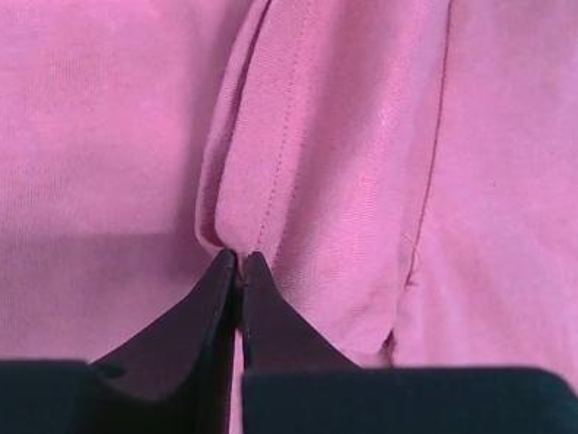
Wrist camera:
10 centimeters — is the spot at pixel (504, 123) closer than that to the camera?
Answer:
No
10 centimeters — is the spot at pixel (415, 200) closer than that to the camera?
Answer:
No
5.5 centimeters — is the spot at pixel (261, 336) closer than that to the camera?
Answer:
No
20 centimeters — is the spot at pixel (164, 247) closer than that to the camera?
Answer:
Yes
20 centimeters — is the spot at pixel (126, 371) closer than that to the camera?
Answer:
Yes
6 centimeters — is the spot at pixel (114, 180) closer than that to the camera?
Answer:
No
